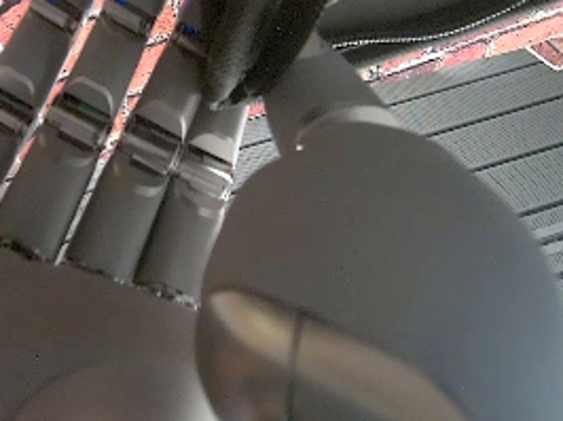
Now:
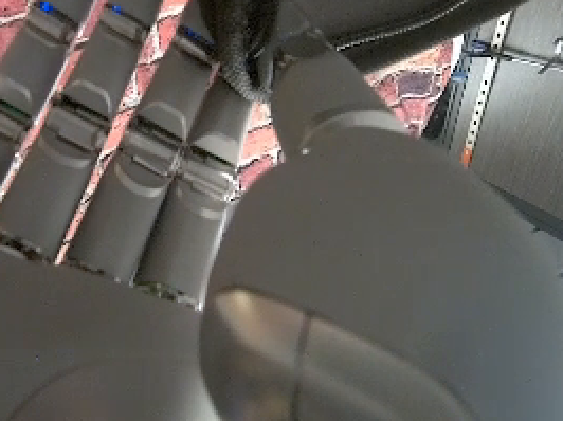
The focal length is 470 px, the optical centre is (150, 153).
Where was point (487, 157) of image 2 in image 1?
out of view
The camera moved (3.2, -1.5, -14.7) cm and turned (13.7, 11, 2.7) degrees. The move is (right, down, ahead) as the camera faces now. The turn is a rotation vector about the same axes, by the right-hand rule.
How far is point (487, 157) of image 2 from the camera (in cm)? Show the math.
Match in image 1: out of view, so can't triangulate
Depth ≈ 218.5 cm
